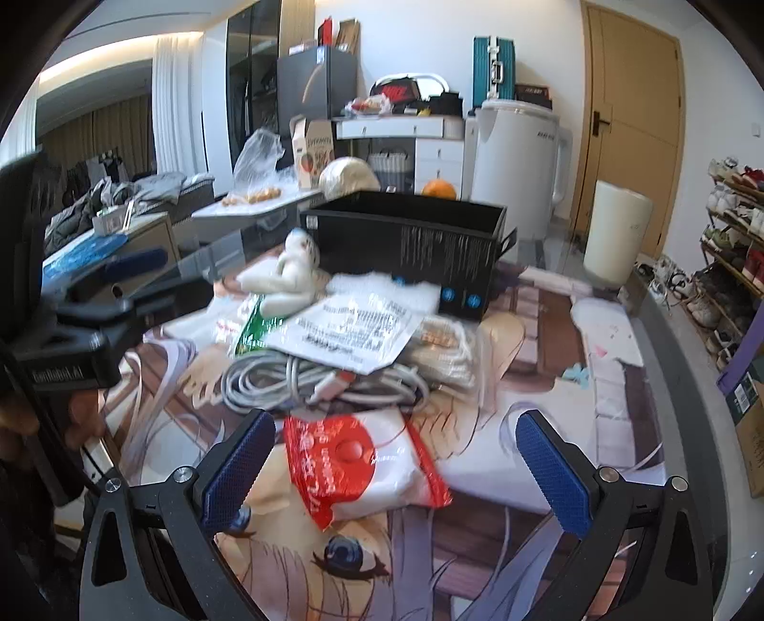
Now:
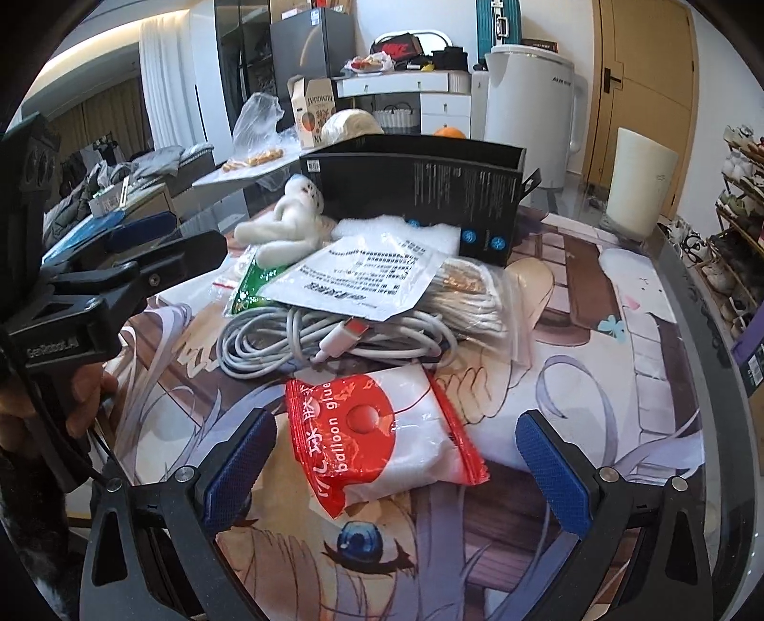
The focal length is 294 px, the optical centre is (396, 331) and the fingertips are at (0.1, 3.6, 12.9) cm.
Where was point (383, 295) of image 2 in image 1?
[368, 351]
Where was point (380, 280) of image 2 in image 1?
[367, 337]
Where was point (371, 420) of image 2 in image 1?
[356, 452]
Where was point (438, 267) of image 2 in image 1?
[417, 325]
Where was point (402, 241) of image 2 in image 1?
[387, 302]
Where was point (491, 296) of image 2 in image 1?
[462, 351]
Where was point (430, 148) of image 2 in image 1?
[418, 209]
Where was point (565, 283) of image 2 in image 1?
[535, 335]
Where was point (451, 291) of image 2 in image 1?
[428, 345]
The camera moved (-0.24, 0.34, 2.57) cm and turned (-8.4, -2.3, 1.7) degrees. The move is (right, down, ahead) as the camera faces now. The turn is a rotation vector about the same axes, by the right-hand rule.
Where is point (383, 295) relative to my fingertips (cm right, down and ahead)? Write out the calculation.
In image 1: (368, 351)
Lens distortion: small
Corrected for the turn = (368, 351) rotated by (8.4, 2.3, -1.7) degrees = (380, 308)
Parallax in y = 308 − 295 = 13 px
Pixels from centre = 308 − 331 = -23 px
Depth = (focal length × move down − pixels from centre × move ahead) ÷ parallax = (294 × 0.34 − (-23) × 2.57) ÷ 13 = (99.96 − (-59.11)) ÷ 13 = 159.07 ÷ 13 = 12.2 cm
Right of the camera = (x − centre x) × depth ÷ focal length = (383 − 396) × 12.2 ÷ 294 = -0.5 cm
Down from the camera = (y − centre y) × depth ÷ focal length = (295 − 331) × 12.2 ÷ 294 = -1.5 cm
Offset = (right, down, depth) − fingertips = (-0.5, -1.5, 12.2) − (0.1, 3.6, 12.9) = (-0.6, -5.1, -0.7) cm
Between the fingers? no
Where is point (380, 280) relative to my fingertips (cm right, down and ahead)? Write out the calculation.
In image 1: (367, 337)
Lens distortion: small
Corrected for the turn = (367, 337) rotated by (8.4, 2.3, -1.7) degrees = (378, 294)
Parallax in y = 294 − 280 = 14 px
Pixels from centre = 294 − 331 = -37 px
Depth = (focal length × move down − pixels from centre × move ahead) ÷ parallax = (294 × 0.34 − (-37) × 2.57) ÷ 14 = (99.96 − (-95.09)) ÷ 14 = 195.05 ÷ 14 = 13.9 cm
Right of the camera = (x − centre x) × depth ÷ focal length = (380 − 396) × 13.9 ÷ 294 = -0.8 cm
Down from the camera = (y − centre y) × depth ÷ focal length = (280 − 331) × 13.9 ÷ 294 = -2.4 cm
Offset = (right, down, depth) − fingertips = (-0.8, -2.4, 13.9) − (0.1, 3.6, 12.9) = (-0.9, -6.0, 1.0) cm
Between the fingers? no
